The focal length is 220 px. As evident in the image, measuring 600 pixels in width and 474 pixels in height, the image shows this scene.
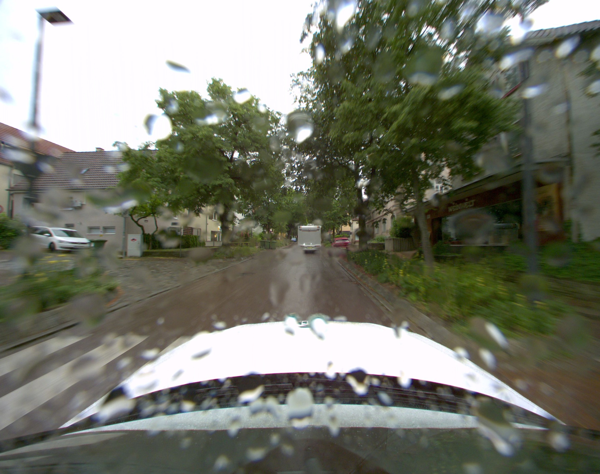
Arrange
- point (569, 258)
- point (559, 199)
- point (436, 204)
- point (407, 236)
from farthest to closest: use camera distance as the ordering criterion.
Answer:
point (407, 236) > point (436, 204) > point (559, 199) > point (569, 258)

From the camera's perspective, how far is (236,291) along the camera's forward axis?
6.59 metres

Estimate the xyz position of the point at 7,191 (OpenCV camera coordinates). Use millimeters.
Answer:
(-29094, -4266, 22045)

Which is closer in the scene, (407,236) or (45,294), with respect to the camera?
(45,294)

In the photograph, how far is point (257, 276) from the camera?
8.94 meters

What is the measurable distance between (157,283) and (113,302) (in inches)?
94.4

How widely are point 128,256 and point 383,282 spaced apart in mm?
15909

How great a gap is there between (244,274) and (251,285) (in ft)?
7.37

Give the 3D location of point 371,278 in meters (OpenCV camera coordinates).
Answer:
(2.23, 1.39, 7.42)

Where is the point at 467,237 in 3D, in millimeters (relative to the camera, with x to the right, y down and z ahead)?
(9448, 83, 12966)

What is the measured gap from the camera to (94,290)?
5.11 metres

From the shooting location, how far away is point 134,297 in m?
5.97

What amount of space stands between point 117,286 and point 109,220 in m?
16.7

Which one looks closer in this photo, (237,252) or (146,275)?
(146,275)

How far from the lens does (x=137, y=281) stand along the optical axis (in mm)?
8064

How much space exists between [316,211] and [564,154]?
81.2 ft

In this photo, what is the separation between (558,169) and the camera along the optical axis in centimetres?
755

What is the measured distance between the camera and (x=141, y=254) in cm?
1498

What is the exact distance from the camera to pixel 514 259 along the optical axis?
7129mm

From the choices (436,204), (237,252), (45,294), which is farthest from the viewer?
(237,252)

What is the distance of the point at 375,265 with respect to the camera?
774cm

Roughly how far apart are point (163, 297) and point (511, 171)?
1212 cm

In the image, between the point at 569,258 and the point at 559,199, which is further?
the point at 559,199
